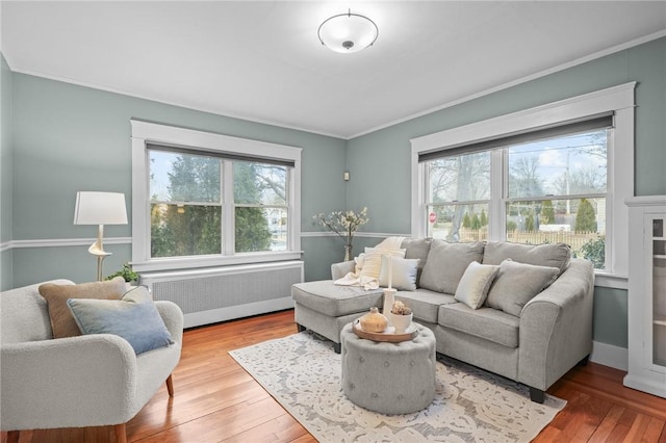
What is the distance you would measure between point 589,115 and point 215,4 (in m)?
3.05

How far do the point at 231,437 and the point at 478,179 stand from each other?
133 inches

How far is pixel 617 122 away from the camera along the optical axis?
2.61 metres

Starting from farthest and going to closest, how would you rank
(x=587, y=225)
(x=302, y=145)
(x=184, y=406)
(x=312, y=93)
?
1. (x=302, y=145)
2. (x=312, y=93)
3. (x=587, y=225)
4. (x=184, y=406)

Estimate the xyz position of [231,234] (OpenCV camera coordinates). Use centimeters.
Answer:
(-132, 17, 421)

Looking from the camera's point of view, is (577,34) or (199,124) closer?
(577,34)

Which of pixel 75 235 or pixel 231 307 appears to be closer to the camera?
pixel 75 235

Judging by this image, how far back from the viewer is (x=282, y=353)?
9.66 ft

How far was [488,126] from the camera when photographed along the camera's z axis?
3.44 meters

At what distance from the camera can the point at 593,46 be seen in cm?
258

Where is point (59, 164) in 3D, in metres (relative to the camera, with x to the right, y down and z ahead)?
(-2.65, -0.55, 3.13)

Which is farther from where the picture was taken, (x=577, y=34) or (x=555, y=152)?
(x=555, y=152)

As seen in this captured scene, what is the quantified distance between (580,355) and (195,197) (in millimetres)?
4143

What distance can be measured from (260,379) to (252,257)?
6.77 ft

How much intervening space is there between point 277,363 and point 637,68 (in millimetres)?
3738

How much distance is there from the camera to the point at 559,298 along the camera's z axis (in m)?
2.12

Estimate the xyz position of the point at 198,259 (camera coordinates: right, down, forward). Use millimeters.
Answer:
(-1624, 458, 3893)

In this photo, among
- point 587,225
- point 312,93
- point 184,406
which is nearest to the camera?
point 184,406

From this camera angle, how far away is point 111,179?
11.1ft

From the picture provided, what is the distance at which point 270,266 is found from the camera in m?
4.25

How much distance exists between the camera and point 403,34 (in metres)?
2.37

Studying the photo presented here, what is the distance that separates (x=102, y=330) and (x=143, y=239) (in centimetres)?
203

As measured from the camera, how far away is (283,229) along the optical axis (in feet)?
15.6
